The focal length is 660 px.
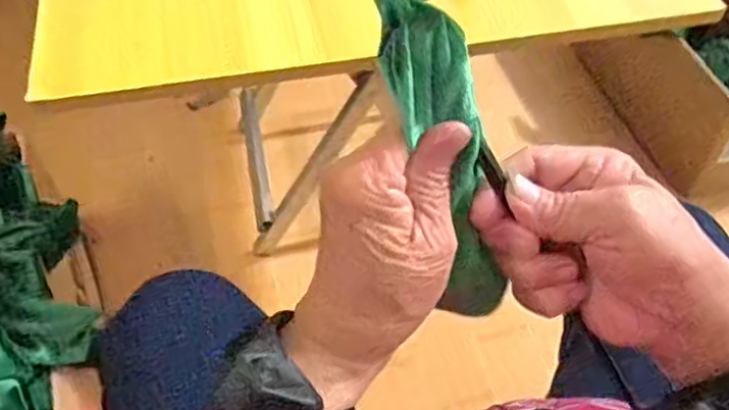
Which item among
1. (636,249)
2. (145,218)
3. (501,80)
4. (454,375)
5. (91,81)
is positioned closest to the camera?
(636,249)

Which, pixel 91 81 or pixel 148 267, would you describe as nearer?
pixel 91 81

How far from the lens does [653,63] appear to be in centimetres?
110.9

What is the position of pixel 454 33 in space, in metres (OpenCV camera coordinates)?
(0.034, -0.064, 0.246)

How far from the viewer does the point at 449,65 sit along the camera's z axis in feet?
0.821

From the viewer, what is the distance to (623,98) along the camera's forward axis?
122.2 centimetres

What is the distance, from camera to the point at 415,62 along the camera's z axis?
0.248 meters

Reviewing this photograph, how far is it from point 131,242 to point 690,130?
0.924 m

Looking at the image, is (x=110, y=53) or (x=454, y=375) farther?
(x=454, y=375)

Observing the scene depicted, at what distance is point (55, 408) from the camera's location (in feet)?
2.285

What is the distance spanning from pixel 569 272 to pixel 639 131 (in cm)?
104.4

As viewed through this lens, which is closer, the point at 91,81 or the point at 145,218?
the point at 91,81

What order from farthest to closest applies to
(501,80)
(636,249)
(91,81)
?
(501,80)
(91,81)
(636,249)

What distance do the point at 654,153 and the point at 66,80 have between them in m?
1.026

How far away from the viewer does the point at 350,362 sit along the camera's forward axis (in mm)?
266

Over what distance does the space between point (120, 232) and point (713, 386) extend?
0.925m

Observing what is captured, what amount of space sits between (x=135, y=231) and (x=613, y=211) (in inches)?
35.71

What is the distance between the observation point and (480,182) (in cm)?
27.6

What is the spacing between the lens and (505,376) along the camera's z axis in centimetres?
91.1

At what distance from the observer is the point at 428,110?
0.260 metres

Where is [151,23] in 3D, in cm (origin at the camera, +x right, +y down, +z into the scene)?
(-18.2, -15.6, 58.9)

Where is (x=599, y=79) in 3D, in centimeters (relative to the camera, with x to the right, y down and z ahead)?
(45.5, -24.4, 125.6)

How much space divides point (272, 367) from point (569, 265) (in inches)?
5.25
